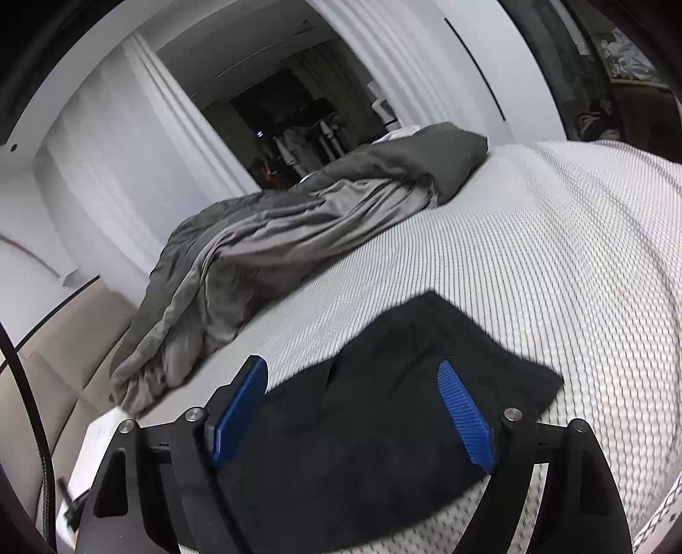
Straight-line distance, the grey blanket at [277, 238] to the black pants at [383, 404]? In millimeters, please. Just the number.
491
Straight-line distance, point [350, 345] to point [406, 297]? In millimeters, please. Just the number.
112
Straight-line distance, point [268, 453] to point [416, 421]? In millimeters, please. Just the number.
196
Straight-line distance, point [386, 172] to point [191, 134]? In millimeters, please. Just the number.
1546
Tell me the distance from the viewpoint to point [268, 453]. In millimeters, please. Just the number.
277
